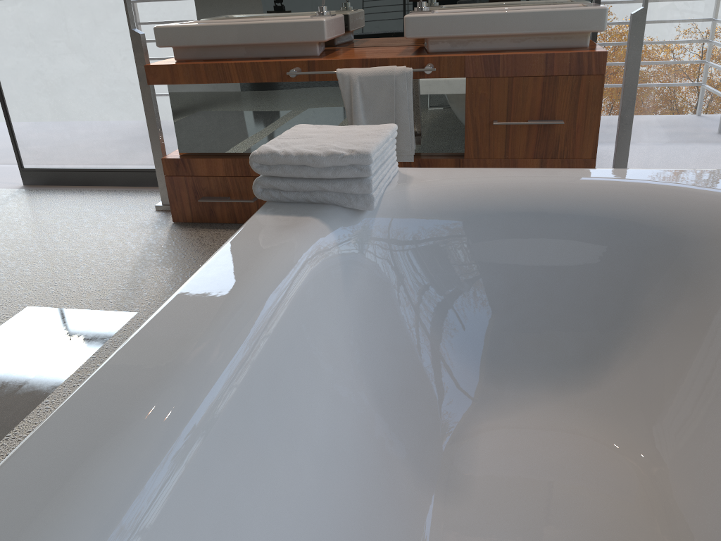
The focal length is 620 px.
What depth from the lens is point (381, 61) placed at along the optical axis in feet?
8.00

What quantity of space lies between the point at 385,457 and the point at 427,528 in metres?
0.15

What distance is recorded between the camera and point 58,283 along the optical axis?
236 centimetres

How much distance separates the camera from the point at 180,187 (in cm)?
283

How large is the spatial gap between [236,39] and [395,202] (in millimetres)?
1428

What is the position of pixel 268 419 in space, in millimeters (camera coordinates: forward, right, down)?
(943, -139, 234)

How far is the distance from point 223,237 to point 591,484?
188cm

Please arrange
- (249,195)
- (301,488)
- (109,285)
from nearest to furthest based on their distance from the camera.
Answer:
(301,488)
(109,285)
(249,195)

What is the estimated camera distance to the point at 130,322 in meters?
2.05

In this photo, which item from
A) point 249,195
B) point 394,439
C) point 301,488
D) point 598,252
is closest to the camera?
point 301,488

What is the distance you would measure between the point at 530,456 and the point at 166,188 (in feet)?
7.55

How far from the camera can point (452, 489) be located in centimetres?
127

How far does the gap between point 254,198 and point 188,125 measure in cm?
43

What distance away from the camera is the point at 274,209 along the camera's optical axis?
1456mm

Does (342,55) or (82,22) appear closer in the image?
(342,55)

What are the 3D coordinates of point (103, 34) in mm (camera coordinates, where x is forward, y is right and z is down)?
(5513, -2266, -2031)

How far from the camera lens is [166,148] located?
318 inches

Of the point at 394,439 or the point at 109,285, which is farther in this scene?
the point at 109,285

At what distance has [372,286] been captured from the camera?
1.44 metres

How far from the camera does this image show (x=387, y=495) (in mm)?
1163

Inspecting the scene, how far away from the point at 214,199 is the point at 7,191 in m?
1.55

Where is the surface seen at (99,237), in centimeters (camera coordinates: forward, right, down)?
(279, -117, -12)

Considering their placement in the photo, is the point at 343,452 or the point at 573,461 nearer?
the point at 343,452
